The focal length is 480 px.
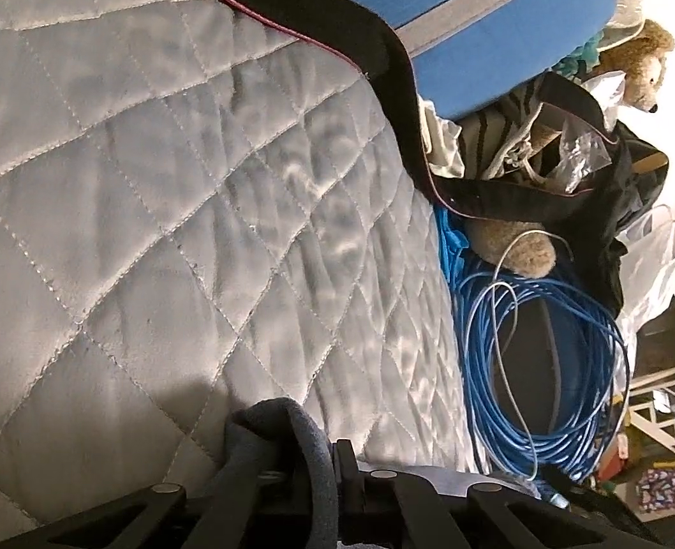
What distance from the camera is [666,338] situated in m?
3.31

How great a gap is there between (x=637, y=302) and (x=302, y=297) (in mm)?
925

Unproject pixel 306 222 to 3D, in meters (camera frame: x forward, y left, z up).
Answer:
(0.233, 0.015, 0.026)

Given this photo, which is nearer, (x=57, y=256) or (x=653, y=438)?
(x=57, y=256)

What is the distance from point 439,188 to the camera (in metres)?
0.49

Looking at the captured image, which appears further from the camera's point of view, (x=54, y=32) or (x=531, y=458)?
(x=531, y=458)

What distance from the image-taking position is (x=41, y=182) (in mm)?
104

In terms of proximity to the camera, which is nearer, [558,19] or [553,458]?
[558,19]

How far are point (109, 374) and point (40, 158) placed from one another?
60mm

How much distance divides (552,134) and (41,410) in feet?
1.97

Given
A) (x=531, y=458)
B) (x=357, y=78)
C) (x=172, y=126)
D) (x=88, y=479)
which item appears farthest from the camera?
(x=531, y=458)

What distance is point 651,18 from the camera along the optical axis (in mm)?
671

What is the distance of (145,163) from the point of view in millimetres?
144

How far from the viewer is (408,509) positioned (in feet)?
0.27

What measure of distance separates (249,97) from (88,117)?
110 millimetres

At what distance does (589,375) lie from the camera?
55.7 cm

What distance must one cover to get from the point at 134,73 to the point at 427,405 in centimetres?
27.1

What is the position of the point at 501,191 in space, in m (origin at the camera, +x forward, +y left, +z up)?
(0.521, -0.188, 0.100)

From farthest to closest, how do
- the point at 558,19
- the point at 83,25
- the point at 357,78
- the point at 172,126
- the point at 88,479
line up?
the point at 558,19
the point at 357,78
the point at 172,126
the point at 83,25
the point at 88,479

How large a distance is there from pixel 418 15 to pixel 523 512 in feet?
1.23

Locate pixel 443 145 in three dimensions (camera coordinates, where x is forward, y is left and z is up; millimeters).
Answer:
(441, -102, 126)

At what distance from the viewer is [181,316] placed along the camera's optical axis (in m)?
0.14

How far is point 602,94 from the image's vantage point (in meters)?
0.53
